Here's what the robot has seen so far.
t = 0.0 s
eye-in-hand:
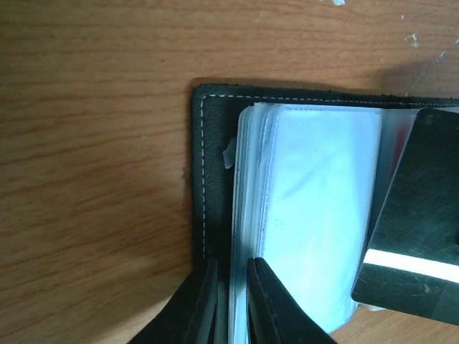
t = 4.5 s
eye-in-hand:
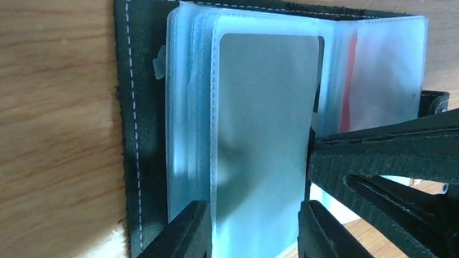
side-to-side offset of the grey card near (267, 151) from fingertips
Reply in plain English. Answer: I'd say 0.4 centimetres to the right.
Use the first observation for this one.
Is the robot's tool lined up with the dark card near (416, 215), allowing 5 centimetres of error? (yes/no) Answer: no
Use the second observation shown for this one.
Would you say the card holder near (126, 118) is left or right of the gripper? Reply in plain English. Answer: Going by the photo, left.
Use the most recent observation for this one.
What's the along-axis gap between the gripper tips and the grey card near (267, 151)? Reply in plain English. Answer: Something like 2.2 centimetres.
